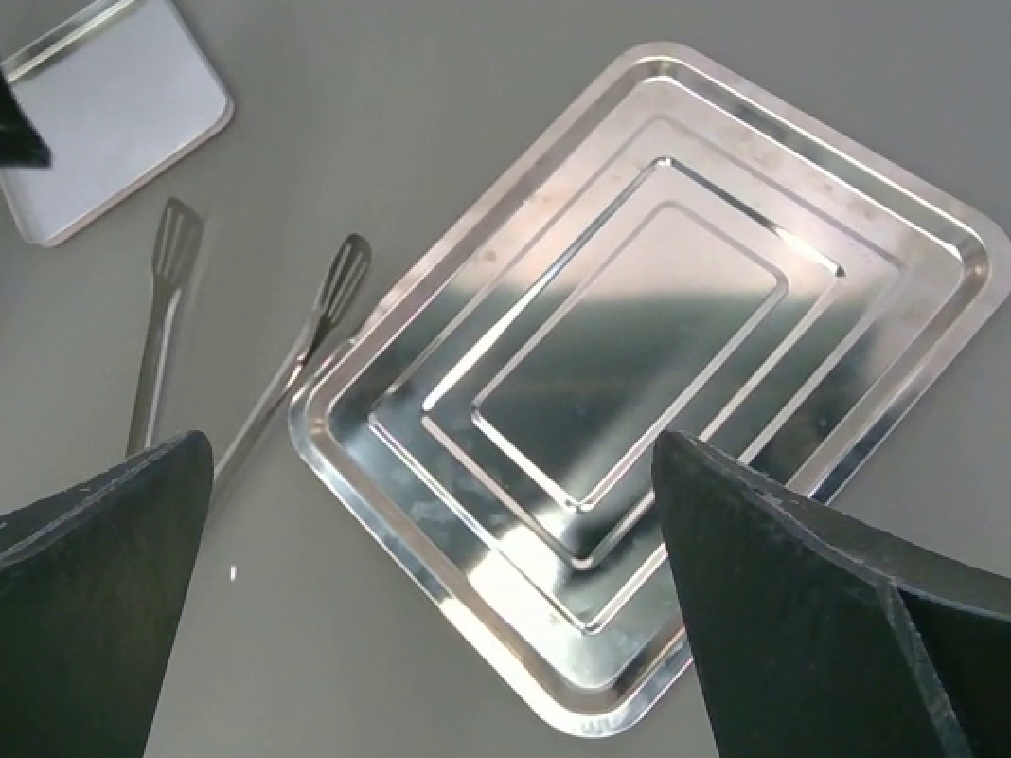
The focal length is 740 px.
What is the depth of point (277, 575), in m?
0.424
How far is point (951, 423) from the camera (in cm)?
36.9
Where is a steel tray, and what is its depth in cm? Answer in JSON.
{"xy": [695, 262], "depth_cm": 42.7}
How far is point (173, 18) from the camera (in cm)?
59.2
